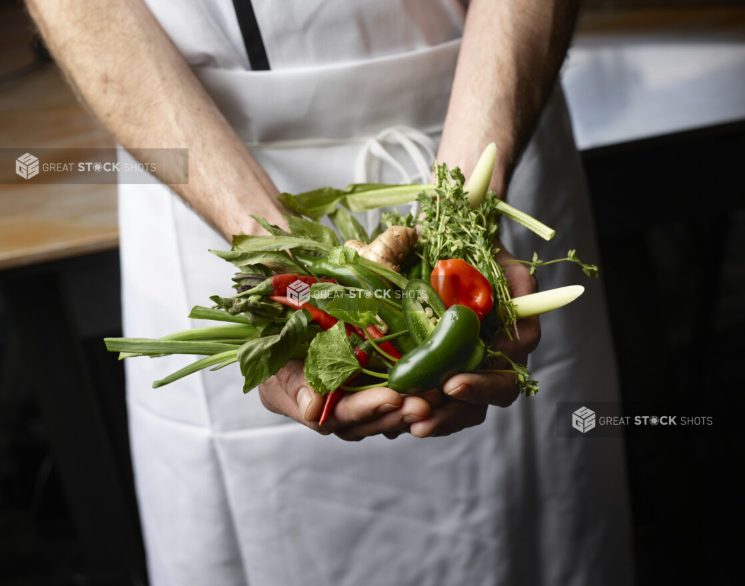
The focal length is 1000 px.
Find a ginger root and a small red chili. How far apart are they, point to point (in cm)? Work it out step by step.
Ginger root: at (387, 247), depth ≈ 73.6 cm
Small red chili: at (310, 309), depth ≈ 73.8 cm
Offset in the image plane ≈ 7.3 cm
Depth offset = 73.8 - 73.6 = 0.2 cm
Total distance = sqrt(offset in the image plane^2 + depth offset^2) = sqrt(7.3^2 + 0.2^2) = 7.3 cm
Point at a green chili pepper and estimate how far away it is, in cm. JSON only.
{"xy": [361, 283], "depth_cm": 73.2}
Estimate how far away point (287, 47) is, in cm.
90.9
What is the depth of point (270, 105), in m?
0.920
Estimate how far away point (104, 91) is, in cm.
84.7
